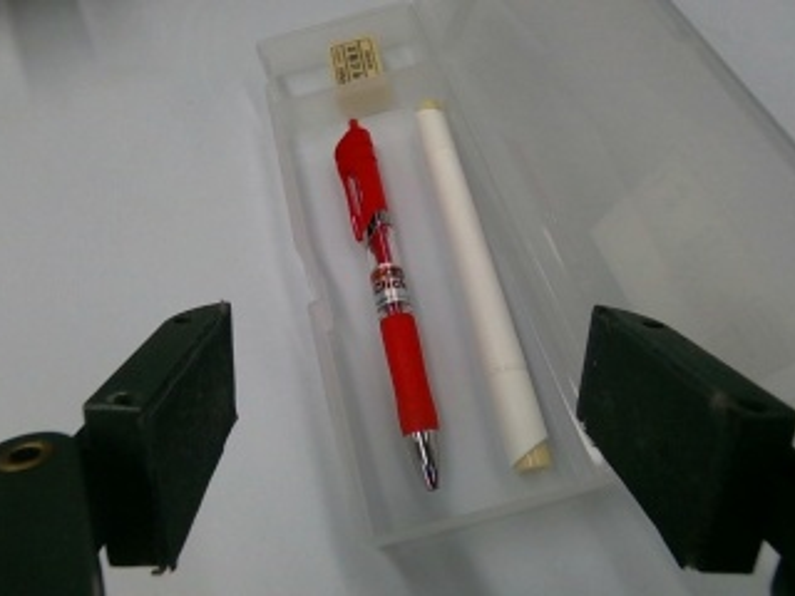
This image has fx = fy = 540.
- Let's figure out how wide the small pale eraser is. A rough figure will do. Tell me briefly.
- Close to 2 cm.
- Order the small pale eraser and the red pen by distance to the camera: which is closest? Answer in a sentence.
- It's the red pen.
